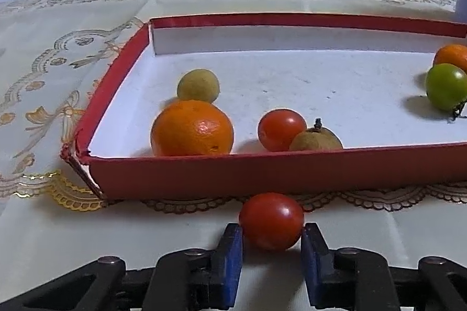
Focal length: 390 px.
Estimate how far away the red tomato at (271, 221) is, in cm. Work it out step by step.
Actual span: about 2.4 cm
Endpoints: (271, 192), (271, 251)
Apparent span = 251 - 192 = 59 px
Depth = focal length * actual span / apparent span = 390 * 2.4 / 59 = 15.9 cm
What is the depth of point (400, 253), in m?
0.17
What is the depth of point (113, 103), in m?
0.24
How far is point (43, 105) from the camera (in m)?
0.27
